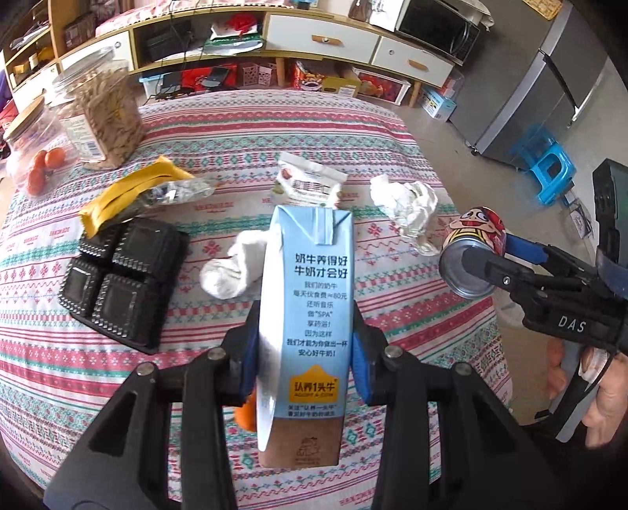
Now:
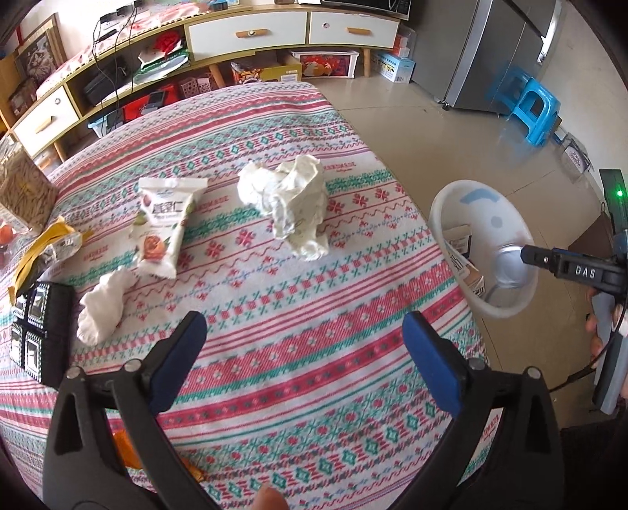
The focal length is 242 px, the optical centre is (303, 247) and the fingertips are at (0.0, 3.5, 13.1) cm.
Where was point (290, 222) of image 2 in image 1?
[423, 228]
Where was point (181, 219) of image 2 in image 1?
[330, 201]
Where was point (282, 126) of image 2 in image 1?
[388, 148]
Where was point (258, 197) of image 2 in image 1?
[394, 203]
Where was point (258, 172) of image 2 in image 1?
[395, 185]
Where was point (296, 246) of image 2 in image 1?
[419, 244]
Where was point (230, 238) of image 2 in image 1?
[363, 227]
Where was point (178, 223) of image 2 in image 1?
[327, 203]
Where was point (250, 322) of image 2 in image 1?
[381, 292]
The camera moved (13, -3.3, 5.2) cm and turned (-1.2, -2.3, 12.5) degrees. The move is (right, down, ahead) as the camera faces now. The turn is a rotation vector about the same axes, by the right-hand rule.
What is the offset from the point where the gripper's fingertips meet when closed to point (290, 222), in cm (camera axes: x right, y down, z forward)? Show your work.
Same point in image 1: (423, 228)
Lens distortion: too large to triangulate
Estimated depth ≈ 16.1 cm
Right of the camera = (x − centre x) × depth ÷ focal length = (290 − 303) × 16.1 ÷ 242 = -0.9 cm
Down from the camera = (y − centre y) × depth ÷ focal length = (222 − 247) × 16.1 ÷ 242 = -1.7 cm
From the fingertips = (right, down, depth) − fingertips = (-0.9, -1.7, 16.1) − (0.0, 3.5, 13.1) = (-0.9, -5.2, 3.0) cm
Between the fingers? no
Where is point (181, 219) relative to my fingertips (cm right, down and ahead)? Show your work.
Same point in image 1: (330, 201)
Lens distortion: too large to triangulate
Estimated depth ≈ 18.3 cm
Right of the camera ≈ -10.3 cm
Down from the camera ≈ -2.3 cm
From the fingertips = (right, down, depth) − fingertips = (-10.3, -2.3, 18.3) − (0.0, 3.5, 13.1) = (-10.3, -5.8, 5.2) cm
Between the fingers? no
